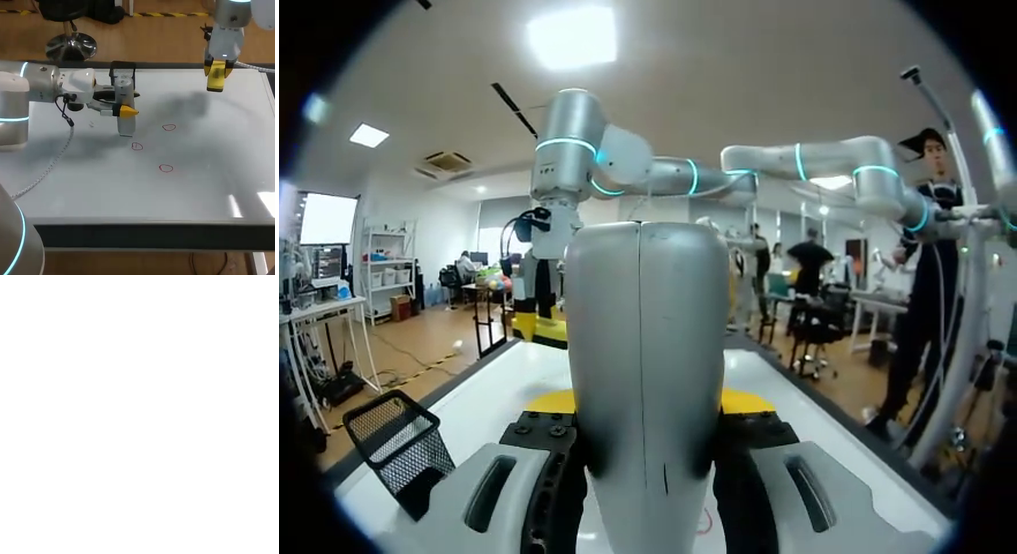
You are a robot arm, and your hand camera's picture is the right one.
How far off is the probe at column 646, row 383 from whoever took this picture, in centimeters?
about 6.6 centimeters
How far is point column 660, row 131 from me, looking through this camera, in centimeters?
about 260.8 centimeters
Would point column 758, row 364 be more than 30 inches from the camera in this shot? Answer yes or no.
no
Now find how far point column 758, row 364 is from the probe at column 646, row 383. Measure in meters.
about 0.510 meters
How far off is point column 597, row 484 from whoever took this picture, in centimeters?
about 7.3 centimeters
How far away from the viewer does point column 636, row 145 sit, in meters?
about 0.383 meters
